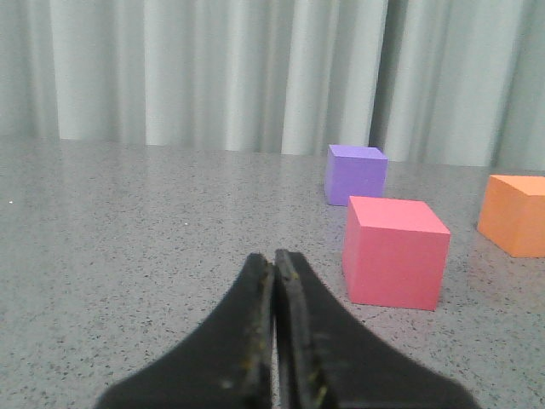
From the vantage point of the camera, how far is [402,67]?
2.215 feet

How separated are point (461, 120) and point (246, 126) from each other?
36.3 centimetres

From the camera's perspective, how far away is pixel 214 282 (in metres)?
0.312

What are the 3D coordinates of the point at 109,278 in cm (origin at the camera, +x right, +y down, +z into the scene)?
(-12.1, 6.8, 30.9)

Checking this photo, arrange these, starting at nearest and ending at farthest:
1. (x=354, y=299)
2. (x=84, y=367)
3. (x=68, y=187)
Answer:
1. (x=84, y=367)
2. (x=354, y=299)
3. (x=68, y=187)

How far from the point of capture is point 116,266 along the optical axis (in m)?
0.326

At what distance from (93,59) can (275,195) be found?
405mm

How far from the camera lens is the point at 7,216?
39.9cm

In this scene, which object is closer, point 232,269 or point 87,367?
point 87,367

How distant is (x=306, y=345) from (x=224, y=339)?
0.048 feet

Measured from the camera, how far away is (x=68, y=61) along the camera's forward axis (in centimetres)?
66.3

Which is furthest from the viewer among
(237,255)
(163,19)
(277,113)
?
(277,113)

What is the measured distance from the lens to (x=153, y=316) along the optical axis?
27.0cm

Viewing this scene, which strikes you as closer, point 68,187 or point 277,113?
point 68,187

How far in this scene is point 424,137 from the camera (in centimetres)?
73.2

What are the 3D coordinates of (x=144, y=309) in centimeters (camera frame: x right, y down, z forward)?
(-8.5, 8.2, 27.6)

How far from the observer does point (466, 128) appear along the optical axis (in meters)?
0.708

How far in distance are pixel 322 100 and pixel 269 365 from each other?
0.657 metres

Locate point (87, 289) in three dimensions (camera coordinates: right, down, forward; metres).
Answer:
(-0.130, 0.073, 0.294)

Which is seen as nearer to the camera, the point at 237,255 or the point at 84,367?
the point at 84,367

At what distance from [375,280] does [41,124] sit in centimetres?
65.9

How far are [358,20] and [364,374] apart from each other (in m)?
0.674

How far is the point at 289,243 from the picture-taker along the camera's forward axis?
0.384 m
